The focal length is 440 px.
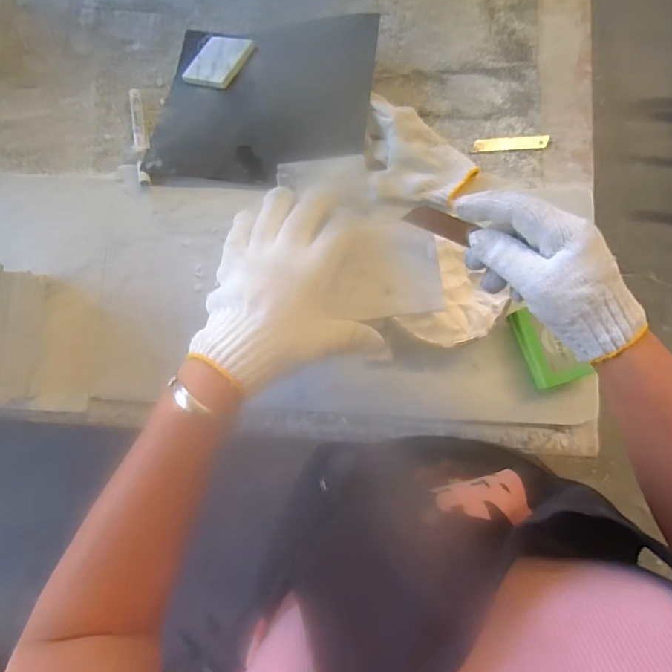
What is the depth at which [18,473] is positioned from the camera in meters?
1.596

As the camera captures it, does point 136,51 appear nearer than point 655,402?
No

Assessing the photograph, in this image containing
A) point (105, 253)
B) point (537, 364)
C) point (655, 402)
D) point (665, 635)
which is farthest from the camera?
point (105, 253)

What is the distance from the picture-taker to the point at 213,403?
11.33 inches

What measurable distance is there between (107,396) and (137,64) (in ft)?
1.498

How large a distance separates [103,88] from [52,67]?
80mm

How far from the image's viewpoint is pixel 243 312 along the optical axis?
30.0 centimetres

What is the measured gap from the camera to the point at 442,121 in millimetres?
572

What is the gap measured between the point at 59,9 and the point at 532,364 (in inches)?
31.57

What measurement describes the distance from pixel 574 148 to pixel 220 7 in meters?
0.520

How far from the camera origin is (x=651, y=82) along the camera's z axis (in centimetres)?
141.8

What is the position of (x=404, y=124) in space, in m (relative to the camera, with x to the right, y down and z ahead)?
(0.087, -0.269, 0.554)

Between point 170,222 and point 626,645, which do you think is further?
point 170,222

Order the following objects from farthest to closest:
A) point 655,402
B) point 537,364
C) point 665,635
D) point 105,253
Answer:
point 105,253
point 537,364
point 655,402
point 665,635

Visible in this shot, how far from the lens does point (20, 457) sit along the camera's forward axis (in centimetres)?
159.4

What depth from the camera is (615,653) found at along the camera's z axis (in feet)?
0.649

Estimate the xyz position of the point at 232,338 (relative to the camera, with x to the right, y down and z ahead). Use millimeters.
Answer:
(-68, 1, 292)

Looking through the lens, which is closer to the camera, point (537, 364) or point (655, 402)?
point (655, 402)

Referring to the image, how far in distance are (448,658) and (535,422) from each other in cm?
36.6

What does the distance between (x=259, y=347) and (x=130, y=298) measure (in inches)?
13.25

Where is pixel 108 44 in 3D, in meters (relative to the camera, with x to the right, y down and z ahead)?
(-0.320, -0.410, 0.612)

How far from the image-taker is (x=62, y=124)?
602mm

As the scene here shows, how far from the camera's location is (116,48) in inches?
24.00
